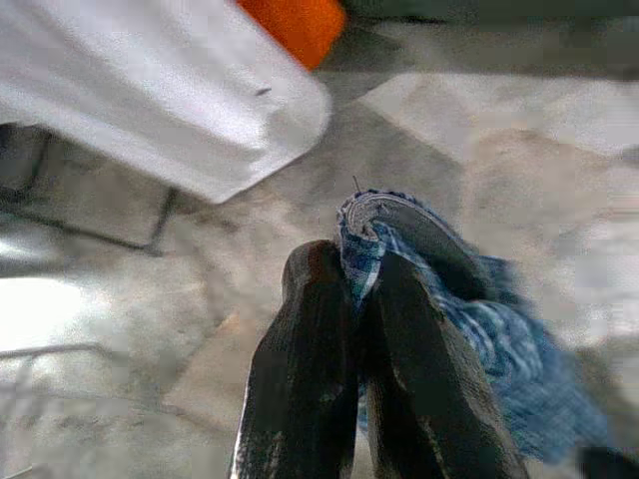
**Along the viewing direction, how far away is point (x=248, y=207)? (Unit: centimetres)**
About 103.4 centimetres from the camera.

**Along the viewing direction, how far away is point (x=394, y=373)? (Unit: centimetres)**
About 6.0 centimetres from the camera.

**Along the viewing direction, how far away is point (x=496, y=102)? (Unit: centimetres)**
About 83.2 centimetres from the camera.

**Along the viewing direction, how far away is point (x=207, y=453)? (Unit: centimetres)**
About 93.2 centimetres from the camera.

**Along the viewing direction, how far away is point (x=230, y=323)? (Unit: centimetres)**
About 98.2 centimetres from the camera.

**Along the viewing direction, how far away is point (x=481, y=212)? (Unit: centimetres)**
About 78.8 centimetres from the camera.

